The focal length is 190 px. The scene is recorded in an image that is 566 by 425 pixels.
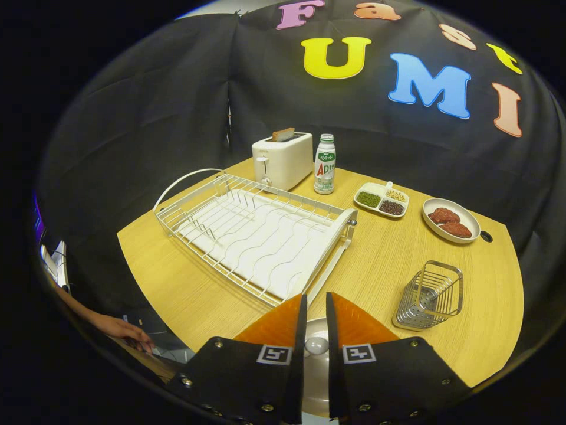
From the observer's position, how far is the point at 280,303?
27.8cm

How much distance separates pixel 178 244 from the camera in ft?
1.424

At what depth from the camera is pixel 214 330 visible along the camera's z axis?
24.3 centimetres

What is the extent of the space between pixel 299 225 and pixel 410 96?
0.698 meters

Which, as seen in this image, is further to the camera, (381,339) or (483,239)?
(483,239)

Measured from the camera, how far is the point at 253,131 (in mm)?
921

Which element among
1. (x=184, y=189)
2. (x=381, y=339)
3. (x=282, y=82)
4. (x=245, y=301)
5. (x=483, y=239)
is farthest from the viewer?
(x=184, y=189)

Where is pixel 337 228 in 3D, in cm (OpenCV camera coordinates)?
(8.5, 2.8, 29.3)

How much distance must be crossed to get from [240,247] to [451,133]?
2.811 ft

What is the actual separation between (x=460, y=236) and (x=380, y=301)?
32.5 cm

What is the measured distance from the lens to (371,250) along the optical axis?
1.220ft

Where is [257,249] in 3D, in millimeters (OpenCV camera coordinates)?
(-54, 86, 383)

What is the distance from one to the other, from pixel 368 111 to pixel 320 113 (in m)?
0.206

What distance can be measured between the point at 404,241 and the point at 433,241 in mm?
90

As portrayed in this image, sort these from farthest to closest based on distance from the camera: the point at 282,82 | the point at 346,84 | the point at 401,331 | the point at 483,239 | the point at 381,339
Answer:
the point at 282,82 → the point at 346,84 → the point at 483,239 → the point at 401,331 → the point at 381,339

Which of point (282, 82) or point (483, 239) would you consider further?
point (282, 82)

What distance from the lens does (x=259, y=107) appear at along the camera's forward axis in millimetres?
826

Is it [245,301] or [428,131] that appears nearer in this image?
[245,301]

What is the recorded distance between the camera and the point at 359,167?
2.546 ft

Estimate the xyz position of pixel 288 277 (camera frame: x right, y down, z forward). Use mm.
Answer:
(6, 128, 318)

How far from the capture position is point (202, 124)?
2.682ft

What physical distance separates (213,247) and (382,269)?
1.165 ft

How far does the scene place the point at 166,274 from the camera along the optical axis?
351 mm
